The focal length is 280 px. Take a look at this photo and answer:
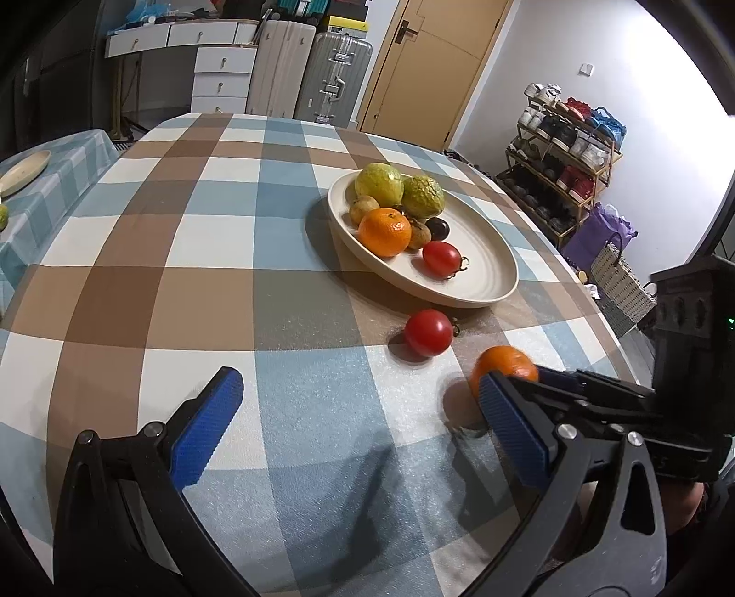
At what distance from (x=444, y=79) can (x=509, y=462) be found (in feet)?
11.641

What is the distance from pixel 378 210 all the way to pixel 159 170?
1.051 ft

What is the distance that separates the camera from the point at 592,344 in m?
0.342

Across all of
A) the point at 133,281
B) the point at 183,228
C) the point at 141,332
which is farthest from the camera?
the point at 183,228

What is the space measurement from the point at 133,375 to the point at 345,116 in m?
2.233

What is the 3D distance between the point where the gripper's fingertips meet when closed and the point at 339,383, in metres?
0.072

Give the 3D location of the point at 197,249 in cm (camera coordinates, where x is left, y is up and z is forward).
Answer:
(15.4, 3.7, 23.4)

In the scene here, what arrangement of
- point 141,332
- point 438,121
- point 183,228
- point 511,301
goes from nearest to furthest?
point 141,332
point 183,228
point 511,301
point 438,121

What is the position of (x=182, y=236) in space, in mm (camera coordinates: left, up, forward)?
(177, 52, 238)

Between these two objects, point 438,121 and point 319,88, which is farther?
point 438,121

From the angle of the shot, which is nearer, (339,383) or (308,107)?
(339,383)

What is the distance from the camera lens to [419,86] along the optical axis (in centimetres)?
253.8

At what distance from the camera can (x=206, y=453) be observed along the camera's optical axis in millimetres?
74

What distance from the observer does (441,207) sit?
353mm

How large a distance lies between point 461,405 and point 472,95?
3.767 m

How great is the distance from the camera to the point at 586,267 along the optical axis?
1.388 meters

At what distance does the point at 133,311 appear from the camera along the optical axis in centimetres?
16.9

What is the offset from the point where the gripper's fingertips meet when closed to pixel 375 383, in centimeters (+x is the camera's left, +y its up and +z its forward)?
(-1.1, -3.5, 7.1)

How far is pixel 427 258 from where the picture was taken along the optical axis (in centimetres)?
29.7

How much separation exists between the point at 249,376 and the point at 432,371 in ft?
0.474

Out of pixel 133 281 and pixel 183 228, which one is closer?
pixel 133 281

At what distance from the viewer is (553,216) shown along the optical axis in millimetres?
1743

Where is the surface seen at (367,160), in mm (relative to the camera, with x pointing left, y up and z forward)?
(-14, 249, 513)

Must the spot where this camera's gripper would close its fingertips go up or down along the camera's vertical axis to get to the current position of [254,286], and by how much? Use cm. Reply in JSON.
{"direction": "up", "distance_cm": 3.7}

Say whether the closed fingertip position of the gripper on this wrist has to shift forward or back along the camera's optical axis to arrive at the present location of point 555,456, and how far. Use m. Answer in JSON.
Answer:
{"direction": "back", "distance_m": 0.073}

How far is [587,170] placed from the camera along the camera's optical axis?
1.372m

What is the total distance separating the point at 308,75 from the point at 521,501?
7.388 ft
